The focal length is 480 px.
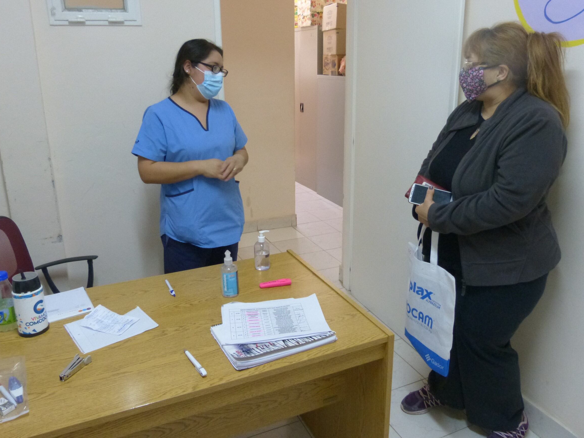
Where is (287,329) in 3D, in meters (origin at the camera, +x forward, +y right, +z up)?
(1.43, -0.01, -0.33)

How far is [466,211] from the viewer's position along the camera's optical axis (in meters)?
1.63

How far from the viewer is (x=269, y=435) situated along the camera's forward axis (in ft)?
6.66

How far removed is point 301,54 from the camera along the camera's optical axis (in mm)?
5652

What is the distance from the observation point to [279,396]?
5.51 feet

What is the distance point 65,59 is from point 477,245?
1.98 metres

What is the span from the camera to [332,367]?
142 centimetres

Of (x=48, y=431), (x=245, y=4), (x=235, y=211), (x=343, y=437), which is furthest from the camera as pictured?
(x=245, y=4)

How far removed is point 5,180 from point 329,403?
5.73 feet

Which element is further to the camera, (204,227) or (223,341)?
(204,227)

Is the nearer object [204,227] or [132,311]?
[132,311]

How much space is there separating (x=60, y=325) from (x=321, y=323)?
815mm

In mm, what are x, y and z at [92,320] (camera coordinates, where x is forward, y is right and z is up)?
(1515, -634, -322)

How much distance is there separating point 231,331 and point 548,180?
111 cm

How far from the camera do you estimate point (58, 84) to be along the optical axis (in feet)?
7.33

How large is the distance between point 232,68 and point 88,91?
6.36ft

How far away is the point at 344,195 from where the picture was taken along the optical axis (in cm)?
315

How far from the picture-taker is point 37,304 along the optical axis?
1379 millimetres

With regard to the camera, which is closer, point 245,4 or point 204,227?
point 204,227

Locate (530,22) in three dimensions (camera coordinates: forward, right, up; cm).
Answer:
(175, 88, 73)

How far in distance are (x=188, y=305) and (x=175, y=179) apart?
580 mm

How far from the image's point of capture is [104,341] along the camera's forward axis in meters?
1.40

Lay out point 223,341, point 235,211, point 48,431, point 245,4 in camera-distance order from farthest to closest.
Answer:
point 245,4 > point 235,211 > point 223,341 > point 48,431
